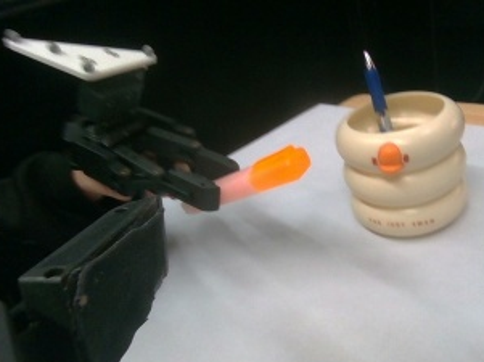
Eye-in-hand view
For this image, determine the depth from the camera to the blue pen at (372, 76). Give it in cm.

30.5 cm

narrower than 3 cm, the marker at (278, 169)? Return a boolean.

true

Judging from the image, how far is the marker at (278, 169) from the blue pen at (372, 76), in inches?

5.7 in

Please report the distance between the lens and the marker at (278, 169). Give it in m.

0.218 m

